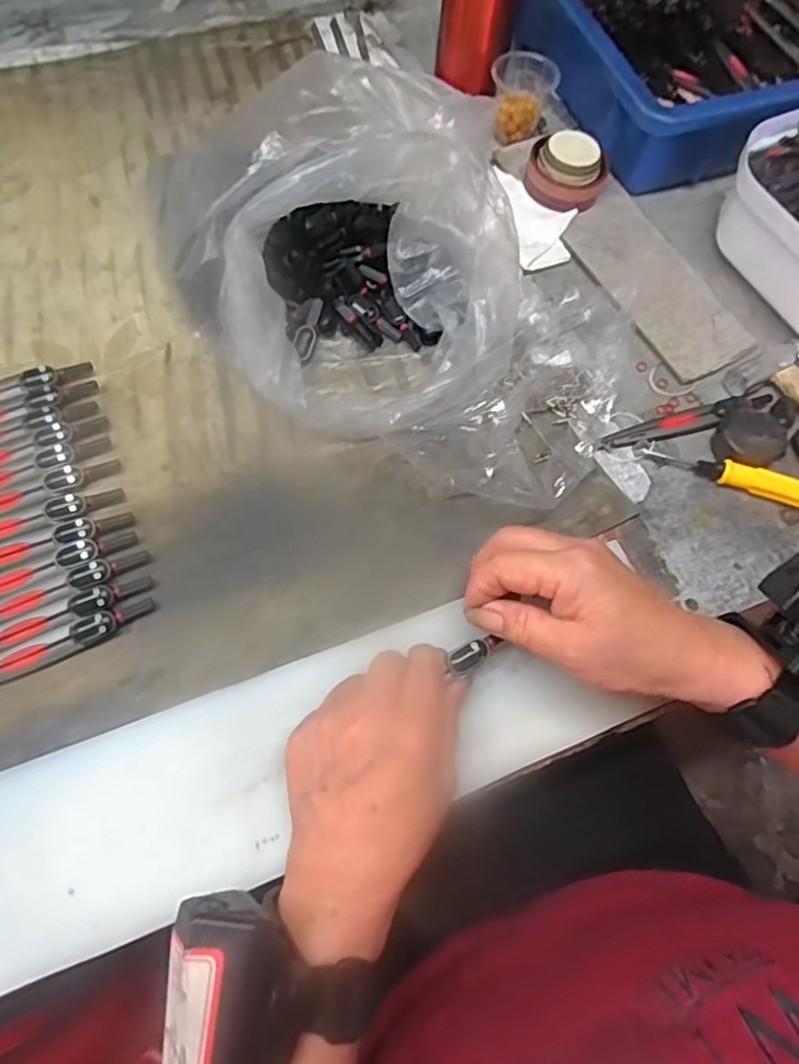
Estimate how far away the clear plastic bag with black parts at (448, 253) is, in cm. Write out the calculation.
Endpoints: (255, 94), (555, 506)
Real span ~ 32.0 cm
Span in pixels = sqrt((555 - 255)**2 + (506 - 94)**2) = 510 px
Focal length ~ 660 px
Distance from the camera = focal length * real span / span in pixels = 660 * 32.0 / 510 = 41.4 cm
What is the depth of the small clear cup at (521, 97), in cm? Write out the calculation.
Endpoints: (515, 50), (515, 143)
Real span ~ 7.5 cm
Span in pixels = 143 - 50 = 93 px
Distance from the camera = focal length * real span / span in pixels = 660 * 7.5 / 93 = 53.2 cm
